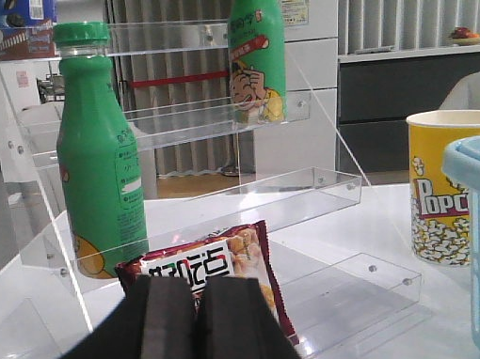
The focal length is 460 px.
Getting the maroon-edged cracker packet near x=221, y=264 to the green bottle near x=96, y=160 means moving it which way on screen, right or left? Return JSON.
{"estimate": "left"}
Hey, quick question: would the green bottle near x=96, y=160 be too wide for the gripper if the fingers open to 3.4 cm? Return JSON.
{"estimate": true}
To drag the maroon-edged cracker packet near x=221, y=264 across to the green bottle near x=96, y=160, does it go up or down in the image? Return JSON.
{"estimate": "up"}
